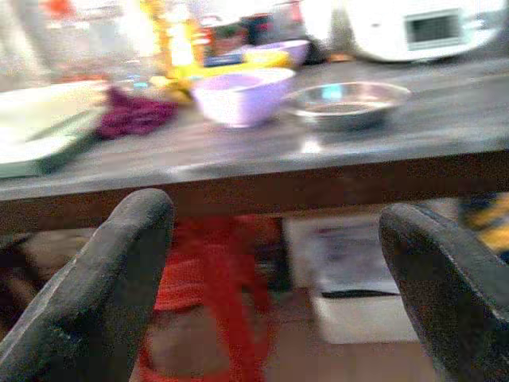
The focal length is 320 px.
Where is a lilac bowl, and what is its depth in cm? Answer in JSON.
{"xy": [242, 99], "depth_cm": 43.3}
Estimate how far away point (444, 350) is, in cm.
7.2
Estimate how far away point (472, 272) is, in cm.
6.4
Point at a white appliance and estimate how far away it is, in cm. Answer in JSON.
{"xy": [394, 29], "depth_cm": 67.2}
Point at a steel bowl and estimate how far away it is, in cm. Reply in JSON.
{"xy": [351, 105], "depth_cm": 46.5}
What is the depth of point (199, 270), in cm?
65.6
